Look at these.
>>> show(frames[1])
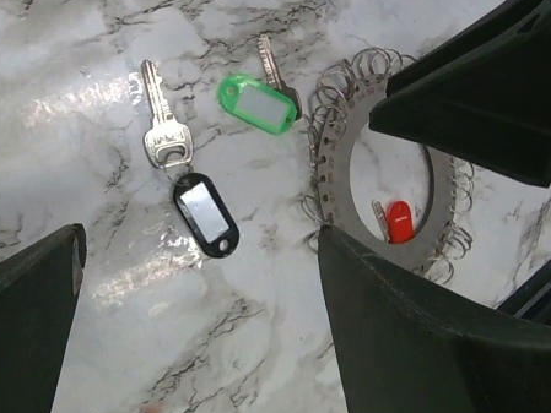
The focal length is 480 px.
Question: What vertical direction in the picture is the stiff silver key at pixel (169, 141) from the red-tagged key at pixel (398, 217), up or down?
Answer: up

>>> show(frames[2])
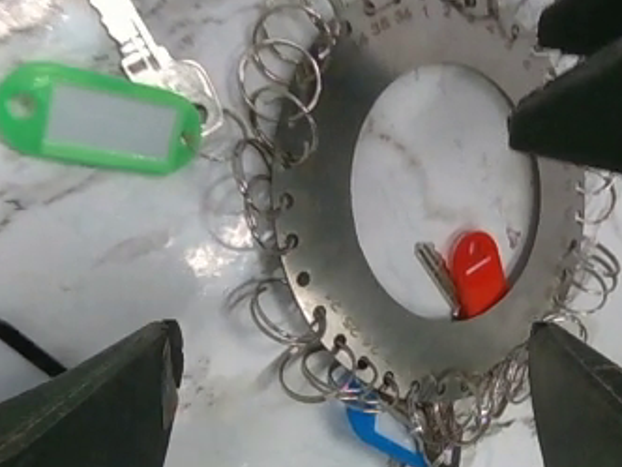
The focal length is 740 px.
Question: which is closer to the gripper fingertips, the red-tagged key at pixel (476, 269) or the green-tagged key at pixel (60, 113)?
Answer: green-tagged key

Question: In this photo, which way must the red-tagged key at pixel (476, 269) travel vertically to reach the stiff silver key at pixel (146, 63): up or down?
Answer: up

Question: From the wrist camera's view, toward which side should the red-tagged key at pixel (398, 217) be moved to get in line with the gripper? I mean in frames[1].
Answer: left

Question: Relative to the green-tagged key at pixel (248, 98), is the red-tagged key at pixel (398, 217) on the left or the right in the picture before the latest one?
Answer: right

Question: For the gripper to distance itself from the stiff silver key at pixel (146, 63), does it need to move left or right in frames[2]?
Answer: right

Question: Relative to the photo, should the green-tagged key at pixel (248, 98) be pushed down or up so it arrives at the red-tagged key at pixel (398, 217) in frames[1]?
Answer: down

